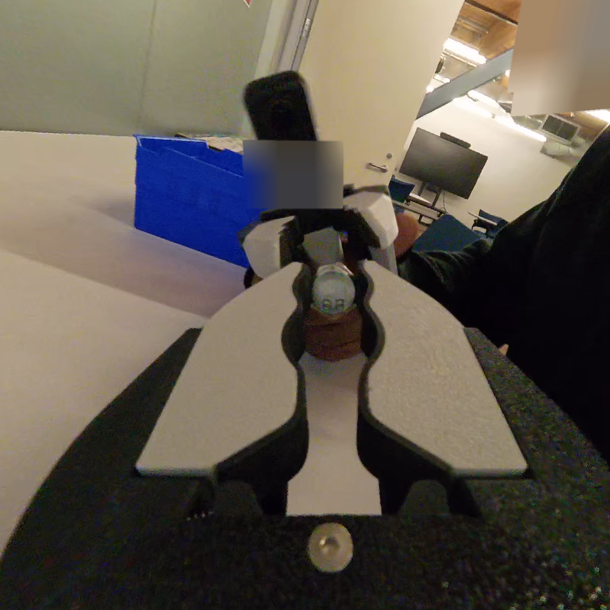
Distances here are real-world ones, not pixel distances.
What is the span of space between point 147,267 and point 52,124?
22.11 inches

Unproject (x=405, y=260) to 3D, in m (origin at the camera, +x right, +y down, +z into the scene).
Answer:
(0.108, -0.048, 0.378)

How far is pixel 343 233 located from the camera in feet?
0.822

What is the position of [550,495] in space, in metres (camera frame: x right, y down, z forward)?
(0.041, 0.031, 0.058)

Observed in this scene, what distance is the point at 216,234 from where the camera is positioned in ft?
1.409

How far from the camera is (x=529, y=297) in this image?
33.3 cm

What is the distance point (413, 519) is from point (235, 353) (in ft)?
0.174

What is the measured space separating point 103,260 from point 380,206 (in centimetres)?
28.1

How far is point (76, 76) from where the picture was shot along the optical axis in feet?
2.405

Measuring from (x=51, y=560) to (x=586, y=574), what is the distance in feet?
0.247

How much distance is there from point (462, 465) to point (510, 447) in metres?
0.011

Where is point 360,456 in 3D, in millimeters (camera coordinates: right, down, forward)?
(12, 31, 77)

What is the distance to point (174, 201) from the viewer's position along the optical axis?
1.365 ft

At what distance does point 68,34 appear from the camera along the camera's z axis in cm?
67.9

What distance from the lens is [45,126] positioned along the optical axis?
70.5cm

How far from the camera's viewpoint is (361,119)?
266.6 cm

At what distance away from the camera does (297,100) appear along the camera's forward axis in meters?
0.242
